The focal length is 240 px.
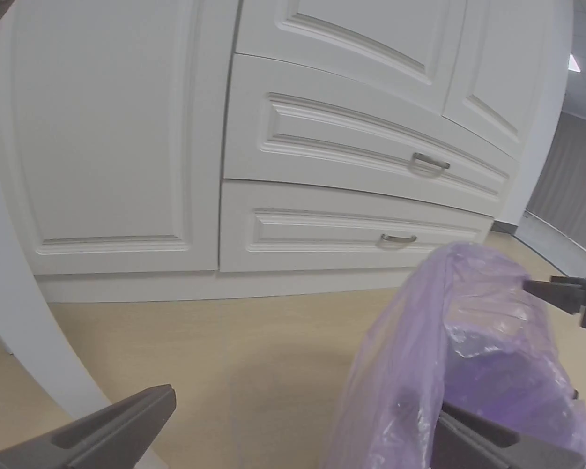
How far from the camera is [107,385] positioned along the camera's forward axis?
0.885 ft

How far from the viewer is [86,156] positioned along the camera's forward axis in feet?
0.94

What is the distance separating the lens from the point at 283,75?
32.1cm

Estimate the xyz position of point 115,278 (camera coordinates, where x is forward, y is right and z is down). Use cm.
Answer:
(39.2, -34.0, 7.4)

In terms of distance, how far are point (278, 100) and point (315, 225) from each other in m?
0.23

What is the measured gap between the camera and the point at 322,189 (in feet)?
1.42

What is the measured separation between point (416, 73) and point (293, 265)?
0.44 m

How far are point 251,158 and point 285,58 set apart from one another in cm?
15.7

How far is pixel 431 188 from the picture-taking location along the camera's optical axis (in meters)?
0.50

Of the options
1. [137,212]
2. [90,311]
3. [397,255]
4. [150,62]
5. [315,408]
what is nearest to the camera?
[150,62]

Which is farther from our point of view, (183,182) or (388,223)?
(388,223)

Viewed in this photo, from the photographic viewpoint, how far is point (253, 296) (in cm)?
51.8

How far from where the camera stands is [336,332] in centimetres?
47.4

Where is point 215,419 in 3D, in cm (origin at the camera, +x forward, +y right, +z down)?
(27.4, -11.0, 26.0)

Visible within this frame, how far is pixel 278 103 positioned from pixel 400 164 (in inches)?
10.11

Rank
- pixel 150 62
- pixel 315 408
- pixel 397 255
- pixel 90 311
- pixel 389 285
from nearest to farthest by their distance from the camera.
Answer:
1. pixel 150 62
2. pixel 315 408
3. pixel 90 311
4. pixel 397 255
5. pixel 389 285

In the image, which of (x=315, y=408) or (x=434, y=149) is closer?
(x=315, y=408)

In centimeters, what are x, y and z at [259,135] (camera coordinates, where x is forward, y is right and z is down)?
(35.5, -4.8, -15.0)

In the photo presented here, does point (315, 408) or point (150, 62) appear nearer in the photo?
point (150, 62)

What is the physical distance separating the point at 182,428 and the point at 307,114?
1.624 feet

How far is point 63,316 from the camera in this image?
350 mm

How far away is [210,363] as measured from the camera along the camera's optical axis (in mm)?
356

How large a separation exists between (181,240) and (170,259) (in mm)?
44
